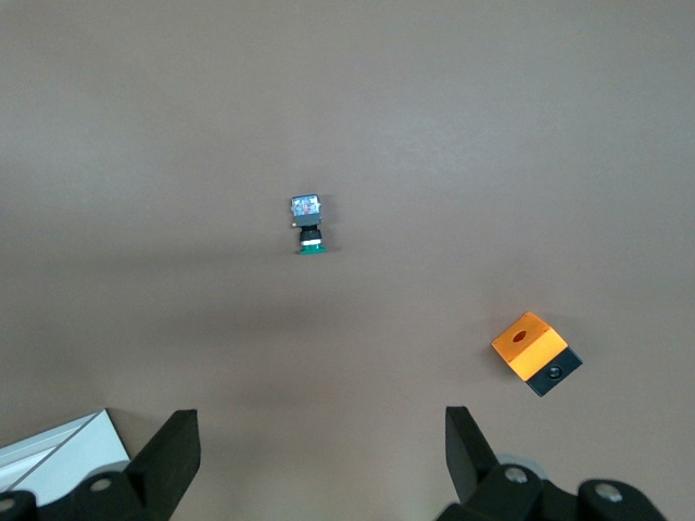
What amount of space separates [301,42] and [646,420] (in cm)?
72.8

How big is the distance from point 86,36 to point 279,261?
38.8 cm

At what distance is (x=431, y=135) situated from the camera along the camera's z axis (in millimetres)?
556

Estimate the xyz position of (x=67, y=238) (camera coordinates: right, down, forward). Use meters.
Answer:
(-0.403, -0.034, 0.596)

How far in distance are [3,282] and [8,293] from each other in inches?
0.66

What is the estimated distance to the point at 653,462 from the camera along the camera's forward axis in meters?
0.631

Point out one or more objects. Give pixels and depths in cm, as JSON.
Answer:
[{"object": "orange block", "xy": [532, 352], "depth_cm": 53.0}]

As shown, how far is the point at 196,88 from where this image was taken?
55.4 cm

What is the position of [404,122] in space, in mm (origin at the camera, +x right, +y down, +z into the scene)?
(72, -185, 554)

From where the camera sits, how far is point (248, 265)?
595 millimetres

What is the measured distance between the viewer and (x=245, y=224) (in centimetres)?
58.5

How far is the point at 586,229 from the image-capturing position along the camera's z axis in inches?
22.49

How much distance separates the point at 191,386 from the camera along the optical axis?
2.069 ft

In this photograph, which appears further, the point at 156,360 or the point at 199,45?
the point at 156,360

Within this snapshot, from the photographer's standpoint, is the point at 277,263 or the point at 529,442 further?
the point at 529,442

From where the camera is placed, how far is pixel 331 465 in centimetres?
64.8

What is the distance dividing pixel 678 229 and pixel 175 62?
0.712m

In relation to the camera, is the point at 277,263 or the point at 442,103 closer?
the point at 442,103
